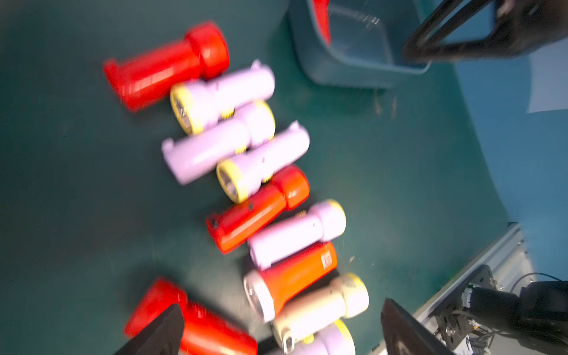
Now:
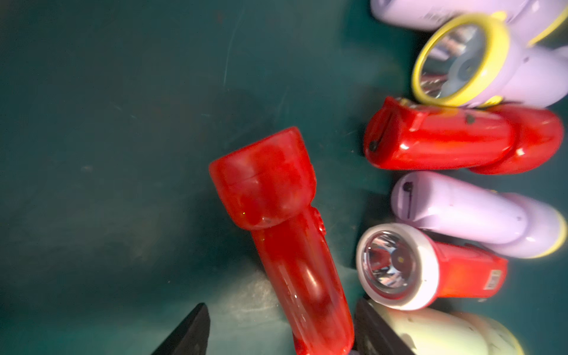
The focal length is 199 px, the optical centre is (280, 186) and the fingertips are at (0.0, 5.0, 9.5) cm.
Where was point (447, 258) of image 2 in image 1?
[282, 276]
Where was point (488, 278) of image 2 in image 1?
[322, 261]
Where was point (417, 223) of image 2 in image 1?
[259, 266]
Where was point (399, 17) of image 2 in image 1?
[191, 177]
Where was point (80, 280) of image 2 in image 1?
out of view
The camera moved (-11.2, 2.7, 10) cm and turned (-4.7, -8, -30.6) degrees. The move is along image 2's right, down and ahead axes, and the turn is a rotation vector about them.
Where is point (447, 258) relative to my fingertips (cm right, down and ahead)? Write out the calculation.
Match in image 1: (282, 276)
Lens distortion: small
With the camera's turn undone = (282, 276) rotated by (4.7, 8, 30.6) degrees = (268, 253)
Shift in x = 268 − 447 = -179 px
Pixels from centre = 268 − 280 = -12 px
Depth = (focal length × move right − pixels from centre × move ahead) / shift = (199 × (-11.2) − (-12) × 10) / (-179) = (-2228.8 − (-120)) / (-179) = -2108.8 / (-179) = 11.8 cm
Right of the camera ≈ 10.0 cm
Down from the camera ≈ 4.0 cm
From the fingertips = (right, down, depth) − fingertips = (10.0, 4.0, 11.8) − (0.0, 5.0, 9.5) = (10.0, -1.0, 2.3) cm
If I closed now, would that point be between the fingertips? no
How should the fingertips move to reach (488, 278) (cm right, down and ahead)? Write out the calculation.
Match in image 1: (322, 261)
Lens distortion: small
With the camera's turn undone = (322, 261) rotated by (4.7, 8, 30.6) degrees = (309, 263)
Shift in x = 309 − 488 = -179 px
Pixels from centre = 309 − 280 = 29 px
Depth = (focal length × move right − pixels from centre × move ahead) / shift = (199 × (-11.2) − 29 × 10) / (-179) = (-2228.8 − 290) / (-179) = -2518.8 / (-179) = 14.1 cm
Right of the camera ≈ 14.9 cm
Down from the camera ≈ 6.1 cm
From the fingertips = (right, down, depth) − fingertips = (14.9, 6.1, 14.1) − (0.0, 5.0, 9.5) = (14.9, 1.1, 4.6) cm
If I closed now, would that point be between the fingertips? no
